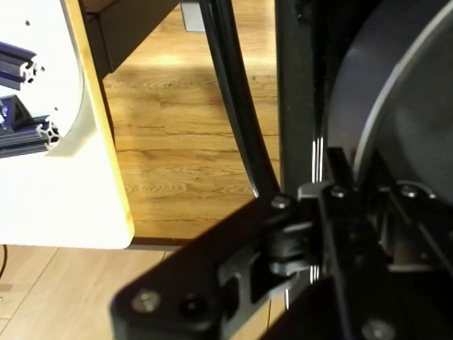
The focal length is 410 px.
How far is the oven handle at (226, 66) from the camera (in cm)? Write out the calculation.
True size ≈ 2.3 cm
Endpoints: (215, 69), (243, 63)
Apparent size = √((243 − 215)² + (69 − 63)²) = 29 px
Distance = focal length × true size / apparent size = 410 × 2.3 / 29 = 32.5 cm
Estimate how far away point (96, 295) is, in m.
1.382
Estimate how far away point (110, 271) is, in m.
1.470
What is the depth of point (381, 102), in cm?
13.5
